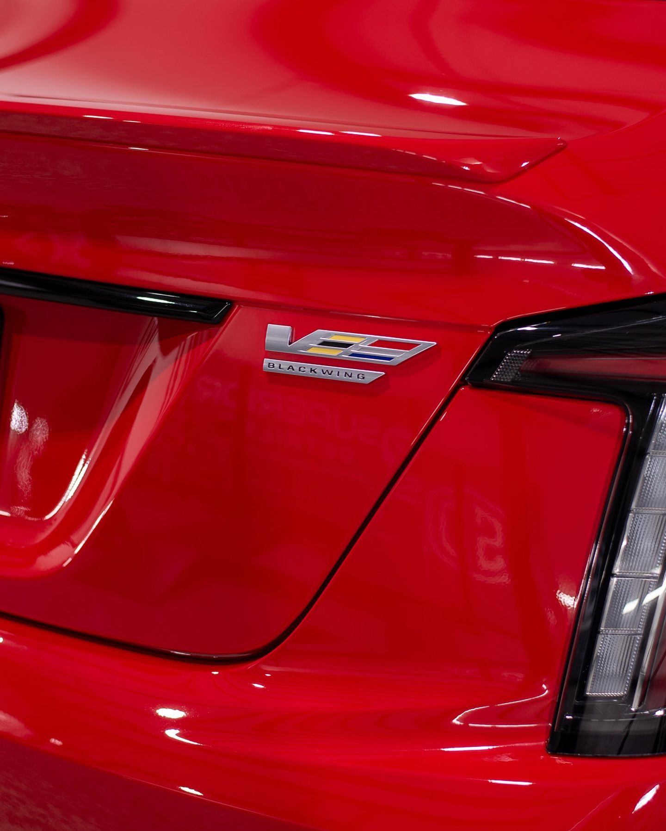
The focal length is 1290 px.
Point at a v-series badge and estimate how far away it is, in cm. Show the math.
Pixel: (338, 351)
Edges: (267, 350), (434, 345)
Apparent size = √((434 - 267)² + (350 - 345)²) = 167 px
Real size ≈ 12.8 cm
Distance = focal length · real size / apparent size = 1290 · 12.8 / 167 = 98.9 cm
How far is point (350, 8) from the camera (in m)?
1.142
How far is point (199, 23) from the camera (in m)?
1.149
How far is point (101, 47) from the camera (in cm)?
112.4
